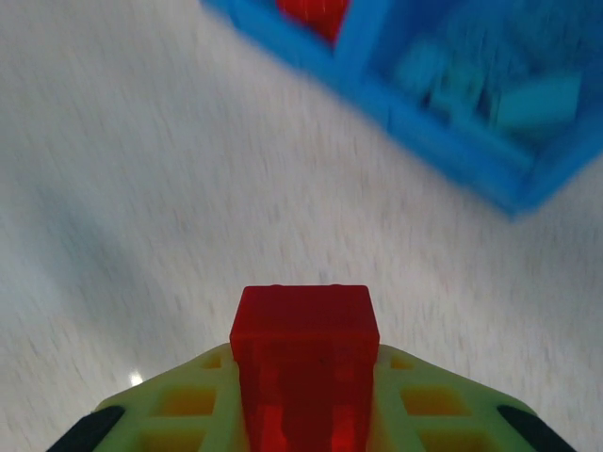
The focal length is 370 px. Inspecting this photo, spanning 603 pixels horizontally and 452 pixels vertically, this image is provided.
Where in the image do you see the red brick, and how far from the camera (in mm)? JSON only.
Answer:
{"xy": [303, 358], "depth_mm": 78}

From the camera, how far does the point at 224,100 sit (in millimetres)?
324

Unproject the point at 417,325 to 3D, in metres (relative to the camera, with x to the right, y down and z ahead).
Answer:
(0.085, 0.070, 0.271)

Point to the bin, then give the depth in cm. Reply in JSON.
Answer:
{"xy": [452, 155], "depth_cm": 24.1}

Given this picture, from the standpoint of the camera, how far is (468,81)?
0.935 feet

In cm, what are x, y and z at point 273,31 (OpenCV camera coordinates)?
(-2.2, -14.7, 27.2)

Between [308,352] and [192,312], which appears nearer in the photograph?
[308,352]

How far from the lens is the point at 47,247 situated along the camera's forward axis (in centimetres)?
31.0

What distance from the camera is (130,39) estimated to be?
346mm

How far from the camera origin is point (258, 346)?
0.077 meters

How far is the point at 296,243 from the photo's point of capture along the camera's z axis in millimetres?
292

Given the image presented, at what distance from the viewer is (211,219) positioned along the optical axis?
302 mm

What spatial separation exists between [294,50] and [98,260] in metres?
0.229

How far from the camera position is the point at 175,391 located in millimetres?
70

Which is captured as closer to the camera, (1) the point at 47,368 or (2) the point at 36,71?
(1) the point at 47,368

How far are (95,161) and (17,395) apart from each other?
0.649 feet

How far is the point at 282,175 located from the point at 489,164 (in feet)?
0.503

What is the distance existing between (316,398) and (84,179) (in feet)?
1.044

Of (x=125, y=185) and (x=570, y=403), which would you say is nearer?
(x=570, y=403)
